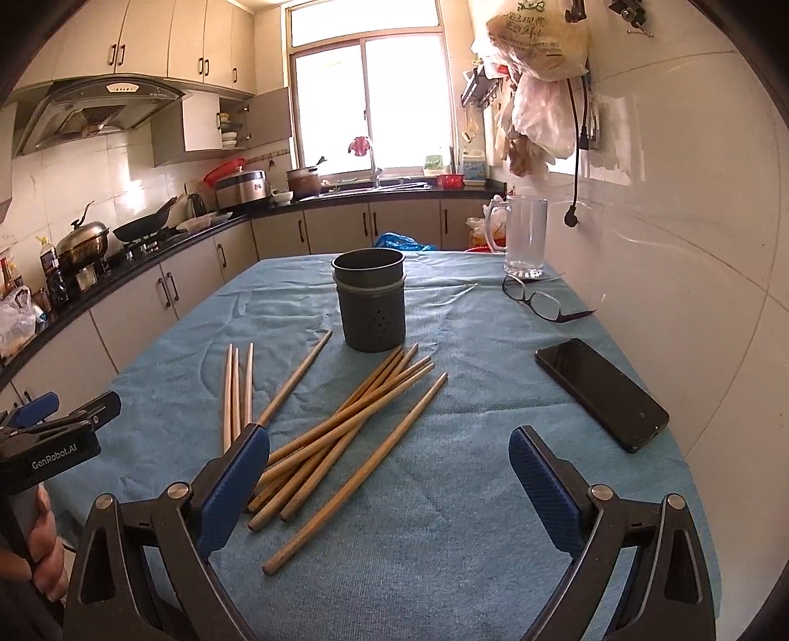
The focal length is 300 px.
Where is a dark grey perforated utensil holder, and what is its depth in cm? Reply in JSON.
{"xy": [371, 306], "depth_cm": 31.4}
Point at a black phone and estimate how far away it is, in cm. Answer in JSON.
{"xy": [602, 395], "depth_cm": 23.8}
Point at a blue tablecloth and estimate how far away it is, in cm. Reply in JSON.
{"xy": [469, 518], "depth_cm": 17.0}
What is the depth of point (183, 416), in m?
0.260
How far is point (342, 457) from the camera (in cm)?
22.2
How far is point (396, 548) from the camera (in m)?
0.156
